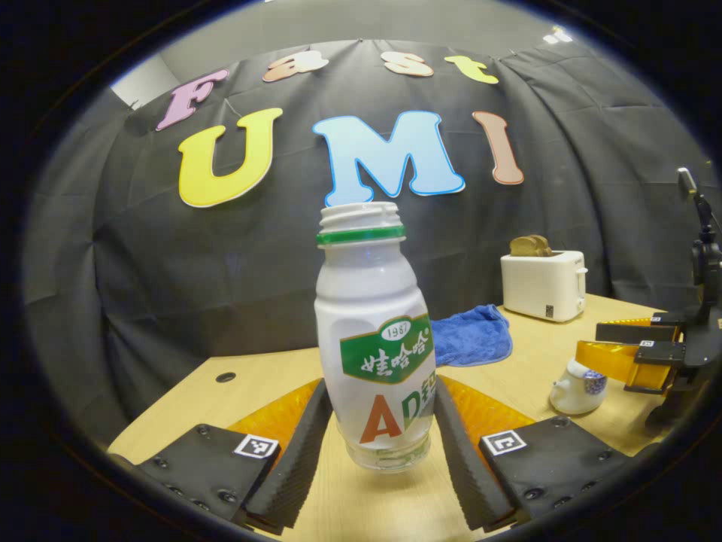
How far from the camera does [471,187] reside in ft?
2.06

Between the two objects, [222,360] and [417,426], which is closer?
[417,426]

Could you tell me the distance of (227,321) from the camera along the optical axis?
60.7cm

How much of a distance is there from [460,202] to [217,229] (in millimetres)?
704

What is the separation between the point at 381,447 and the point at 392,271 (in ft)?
0.35

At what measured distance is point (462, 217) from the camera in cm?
62.8

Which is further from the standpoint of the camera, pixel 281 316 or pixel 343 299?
pixel 281 316

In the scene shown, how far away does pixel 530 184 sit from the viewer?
63.9 cm

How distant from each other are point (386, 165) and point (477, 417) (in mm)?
671

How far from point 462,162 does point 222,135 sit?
31.24 inches

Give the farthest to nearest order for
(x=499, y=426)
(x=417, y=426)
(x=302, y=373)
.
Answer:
(x=302, y=373), (x=417, y=426), (x=499, y=426)

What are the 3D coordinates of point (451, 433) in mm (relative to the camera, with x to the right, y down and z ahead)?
(37, 78, 75)

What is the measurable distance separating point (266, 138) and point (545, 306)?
0.93m

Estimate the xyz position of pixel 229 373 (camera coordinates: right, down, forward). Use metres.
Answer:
(-0.359, 0.307, 0.519)

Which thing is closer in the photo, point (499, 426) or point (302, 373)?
point (499, 426)

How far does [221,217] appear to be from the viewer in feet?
1.94

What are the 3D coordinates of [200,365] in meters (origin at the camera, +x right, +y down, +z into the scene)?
(-0.514, 0.332, 0.579)

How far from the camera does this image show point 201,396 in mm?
394

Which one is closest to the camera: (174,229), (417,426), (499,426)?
(499,426)

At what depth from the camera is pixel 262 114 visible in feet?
1.92

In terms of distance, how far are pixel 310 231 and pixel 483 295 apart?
53.5 cm

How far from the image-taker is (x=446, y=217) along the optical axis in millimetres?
625

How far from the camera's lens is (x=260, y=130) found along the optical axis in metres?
0.59
